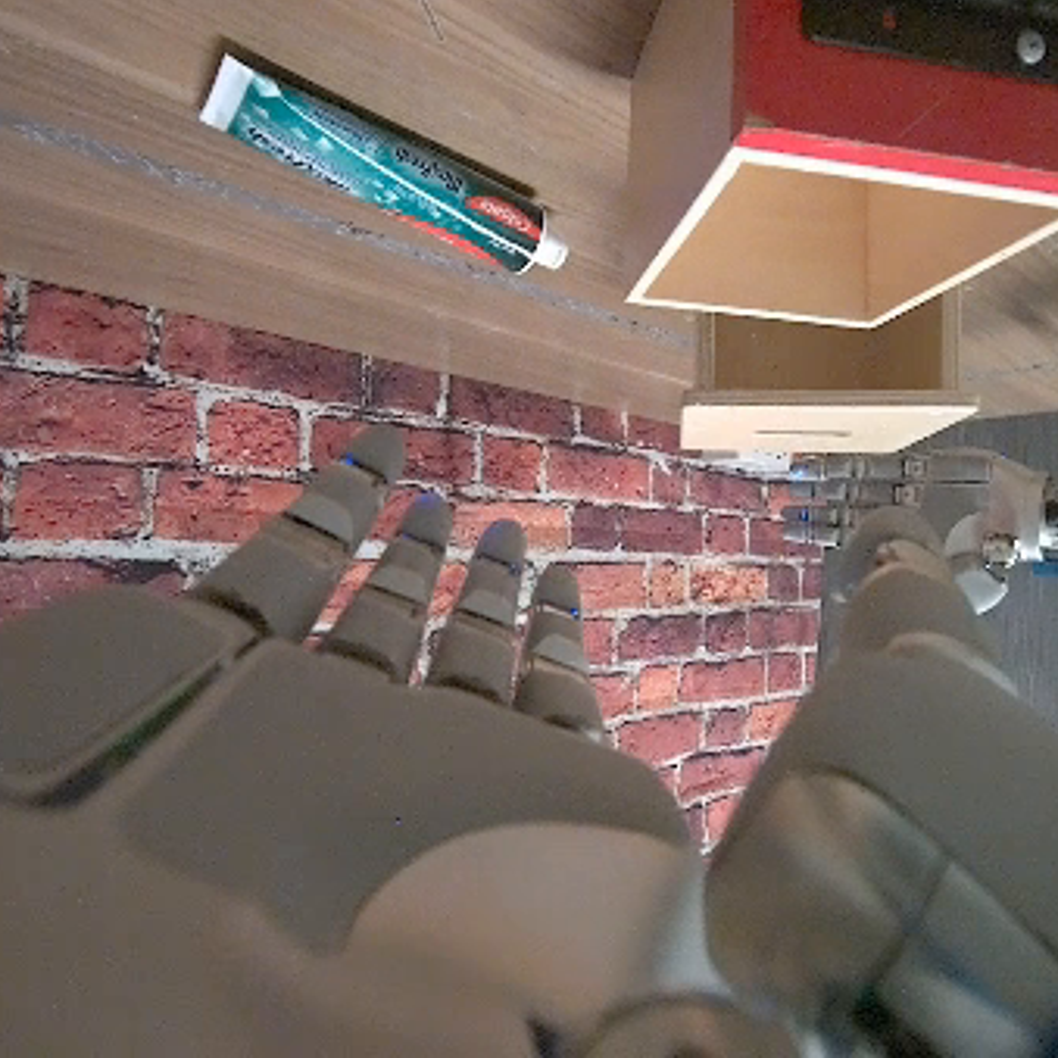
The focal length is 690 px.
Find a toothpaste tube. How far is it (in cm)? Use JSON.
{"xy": [313, 135], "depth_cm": 30.3}
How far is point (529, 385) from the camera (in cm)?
81.1
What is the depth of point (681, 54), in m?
0.220
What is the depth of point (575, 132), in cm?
32.4
